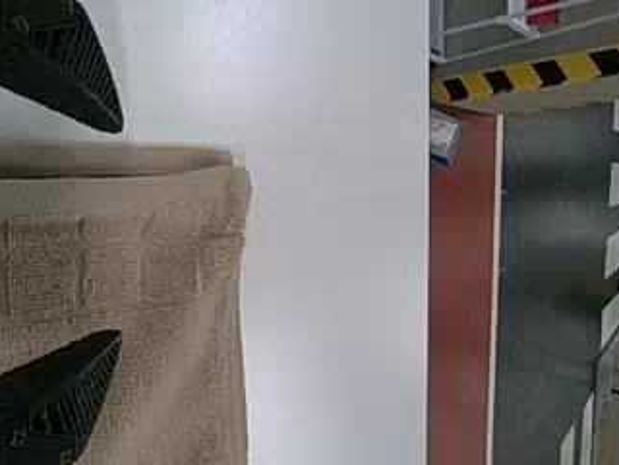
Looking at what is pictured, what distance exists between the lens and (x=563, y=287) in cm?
421.4

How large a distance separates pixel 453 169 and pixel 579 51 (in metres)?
0.867

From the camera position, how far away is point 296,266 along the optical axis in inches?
12.08

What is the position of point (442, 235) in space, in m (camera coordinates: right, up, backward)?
(0.722, -0.016, -2.341)

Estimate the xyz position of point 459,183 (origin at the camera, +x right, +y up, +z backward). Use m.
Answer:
(0.852, 0.282, -2.441)

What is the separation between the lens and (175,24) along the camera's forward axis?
0.727ft

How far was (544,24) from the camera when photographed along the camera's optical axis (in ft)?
4.997

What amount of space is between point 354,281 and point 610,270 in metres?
6.845

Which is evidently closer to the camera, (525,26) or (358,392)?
(358,392)

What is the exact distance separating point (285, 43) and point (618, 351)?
7617 mm

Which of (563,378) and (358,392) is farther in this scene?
(563,378)

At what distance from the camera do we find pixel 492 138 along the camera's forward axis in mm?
2748

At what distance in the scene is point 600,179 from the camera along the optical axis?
5.088 m

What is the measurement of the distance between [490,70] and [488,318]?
172.5 centimetres

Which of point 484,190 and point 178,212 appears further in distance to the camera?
point 484,190

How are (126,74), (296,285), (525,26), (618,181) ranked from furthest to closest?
(618,181) → (525,26) → (296,285) → (126,74)

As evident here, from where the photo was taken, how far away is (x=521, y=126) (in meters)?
3.102

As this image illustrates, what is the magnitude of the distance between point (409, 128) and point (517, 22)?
139.3 cm

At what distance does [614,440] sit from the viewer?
6.060 meters

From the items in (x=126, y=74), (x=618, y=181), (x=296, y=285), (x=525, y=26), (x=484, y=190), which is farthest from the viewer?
(x=618, y=181)

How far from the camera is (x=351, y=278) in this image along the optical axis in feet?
1.157

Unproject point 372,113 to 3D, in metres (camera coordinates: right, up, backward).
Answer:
(0.051, 0.098, -0.349)

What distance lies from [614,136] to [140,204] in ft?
21.868
